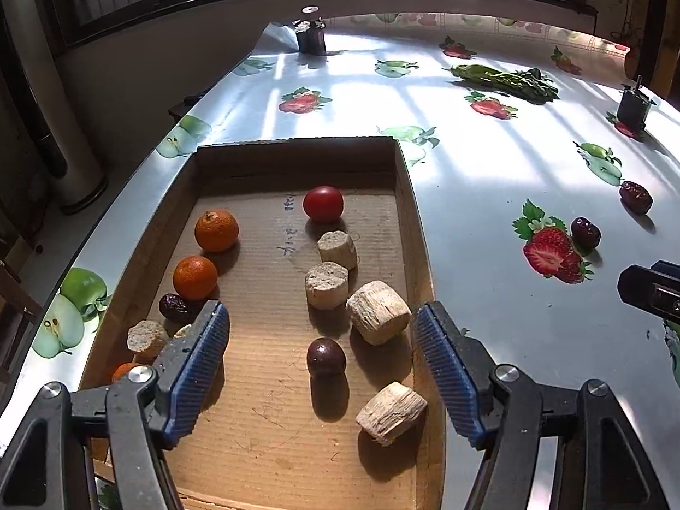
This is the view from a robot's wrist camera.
The 3D distance between the cardboard tray near (421, 264) and the dark purple fruit near (326, 357) comes to 3.3 inches.
Between the red tomato and the cardboard tray, the one more in the foreground is the cardboard tray.
The real-world width of the dark purple fruit is close to 0.8 inches.
